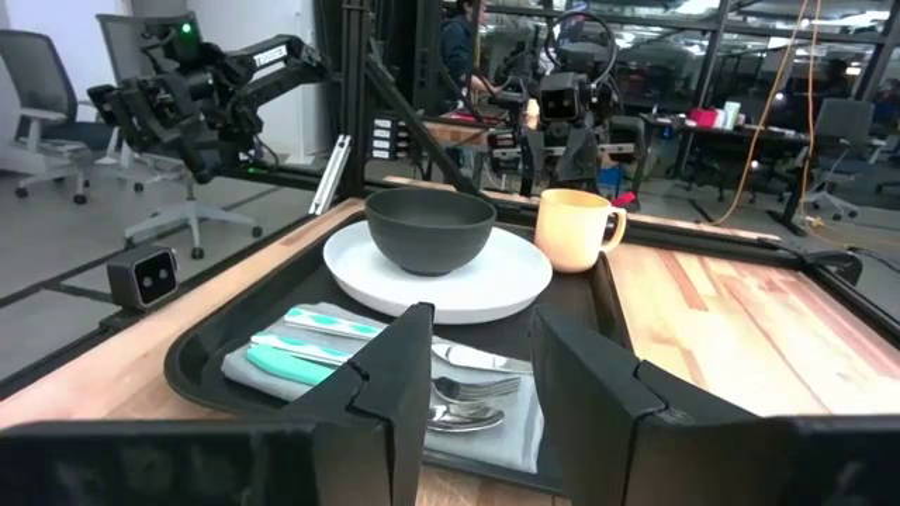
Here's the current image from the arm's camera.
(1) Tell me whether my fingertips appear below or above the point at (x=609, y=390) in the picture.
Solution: above
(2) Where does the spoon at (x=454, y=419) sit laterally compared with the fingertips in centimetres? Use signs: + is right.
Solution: -0.5
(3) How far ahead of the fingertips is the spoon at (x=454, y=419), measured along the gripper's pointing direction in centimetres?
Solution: 15.7
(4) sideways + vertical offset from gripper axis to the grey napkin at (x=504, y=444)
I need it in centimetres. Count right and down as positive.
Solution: 2.7, 16.7
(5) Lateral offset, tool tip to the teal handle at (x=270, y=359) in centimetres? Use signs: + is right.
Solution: -14.0
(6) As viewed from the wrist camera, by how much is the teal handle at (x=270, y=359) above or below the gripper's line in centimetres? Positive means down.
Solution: 13.6
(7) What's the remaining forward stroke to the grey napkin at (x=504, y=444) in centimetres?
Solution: 14.0
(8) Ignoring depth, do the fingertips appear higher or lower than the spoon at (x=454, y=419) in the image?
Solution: higher
